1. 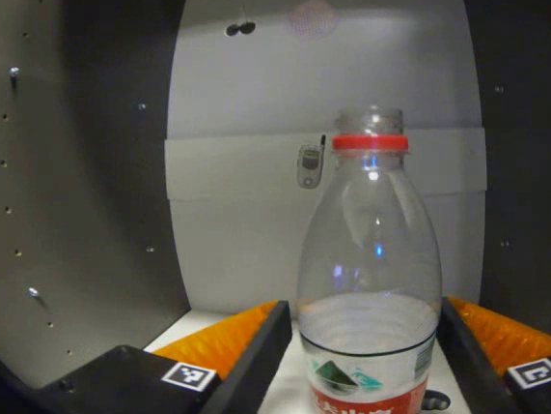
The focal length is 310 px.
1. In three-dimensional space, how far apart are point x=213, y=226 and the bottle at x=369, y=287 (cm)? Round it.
26
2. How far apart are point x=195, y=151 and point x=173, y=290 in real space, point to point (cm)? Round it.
19
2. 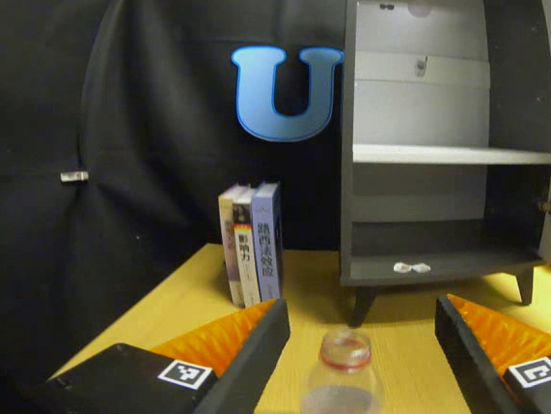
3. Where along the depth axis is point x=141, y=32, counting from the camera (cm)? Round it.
78
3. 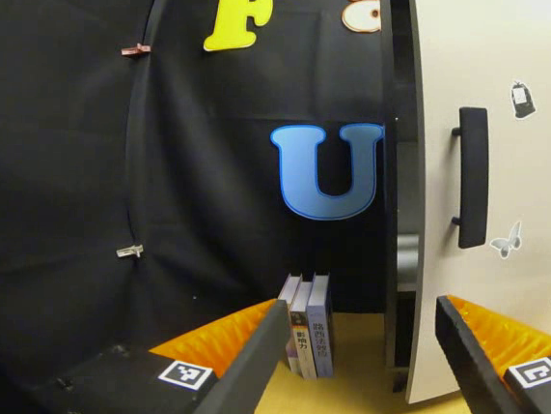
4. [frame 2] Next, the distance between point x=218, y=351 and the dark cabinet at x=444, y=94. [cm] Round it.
73
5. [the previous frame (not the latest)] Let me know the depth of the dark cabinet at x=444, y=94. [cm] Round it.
59
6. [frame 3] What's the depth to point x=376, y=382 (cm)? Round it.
57
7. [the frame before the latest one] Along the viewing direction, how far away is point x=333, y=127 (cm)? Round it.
81
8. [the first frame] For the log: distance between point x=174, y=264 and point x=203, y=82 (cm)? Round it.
24
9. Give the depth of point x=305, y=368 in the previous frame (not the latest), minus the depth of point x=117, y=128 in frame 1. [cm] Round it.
16
